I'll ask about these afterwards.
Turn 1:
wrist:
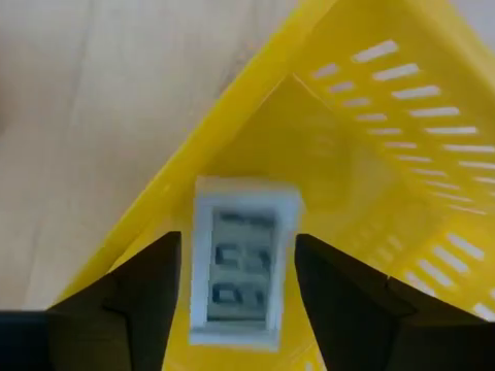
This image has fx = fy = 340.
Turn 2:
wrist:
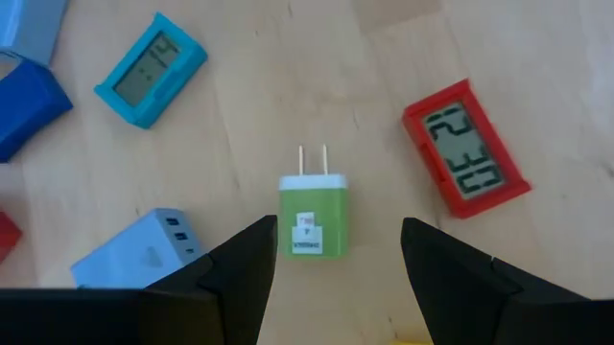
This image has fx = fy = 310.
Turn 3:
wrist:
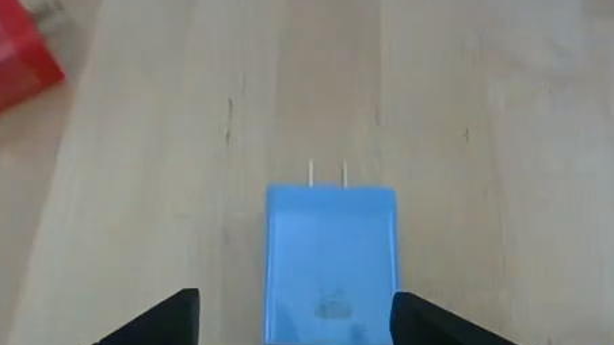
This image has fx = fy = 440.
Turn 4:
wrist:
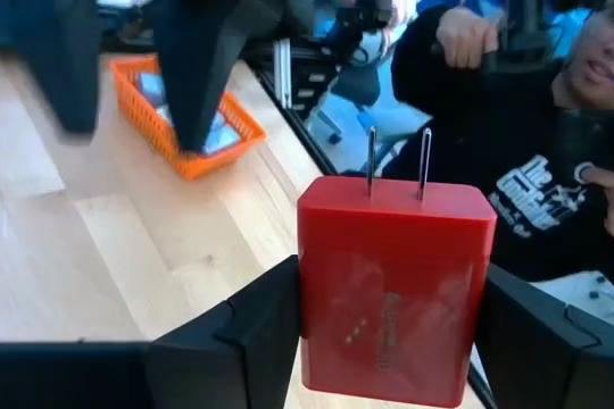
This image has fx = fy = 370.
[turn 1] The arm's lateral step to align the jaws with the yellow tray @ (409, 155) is 0.056 m right.
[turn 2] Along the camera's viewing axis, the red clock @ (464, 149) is 0.154 m out.
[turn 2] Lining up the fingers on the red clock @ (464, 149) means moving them 0.067 m right and 0.015 m up.
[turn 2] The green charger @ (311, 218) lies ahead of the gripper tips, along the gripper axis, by 0.028 m.
